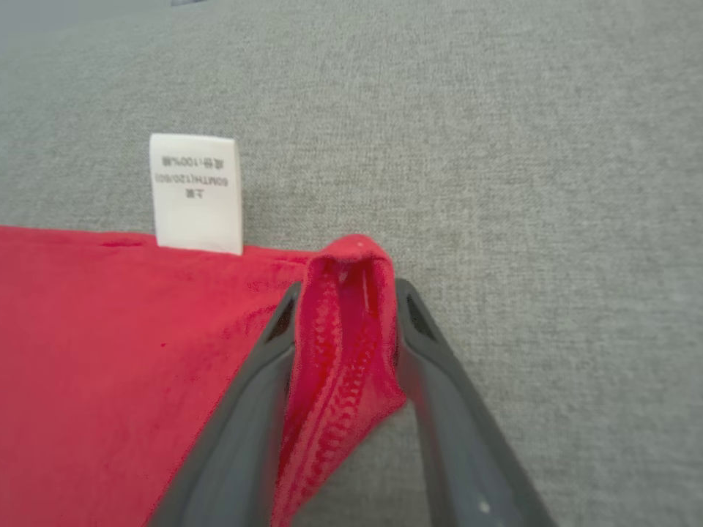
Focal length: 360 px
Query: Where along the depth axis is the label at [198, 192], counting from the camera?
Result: Estimated at 105 millimeters.
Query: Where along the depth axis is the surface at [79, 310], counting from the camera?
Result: Estimated at 113 millimeters.
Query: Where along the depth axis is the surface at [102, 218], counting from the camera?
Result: Estimated at 128 millimeters.
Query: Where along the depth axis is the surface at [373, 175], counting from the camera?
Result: Estimated at 122 millimeters.
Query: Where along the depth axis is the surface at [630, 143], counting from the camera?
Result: Estimated at 115 millimeters.
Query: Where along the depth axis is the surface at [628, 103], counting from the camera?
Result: Estimated at 122 millimeters.
